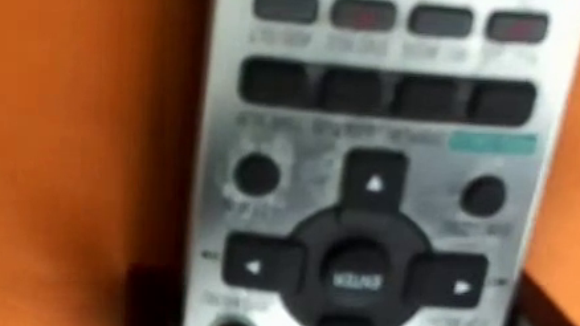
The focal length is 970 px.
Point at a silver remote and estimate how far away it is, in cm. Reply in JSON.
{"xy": [391, 123], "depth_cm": 13.1}
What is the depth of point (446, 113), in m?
0.13
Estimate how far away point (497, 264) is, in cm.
13.8
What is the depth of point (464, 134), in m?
0.13
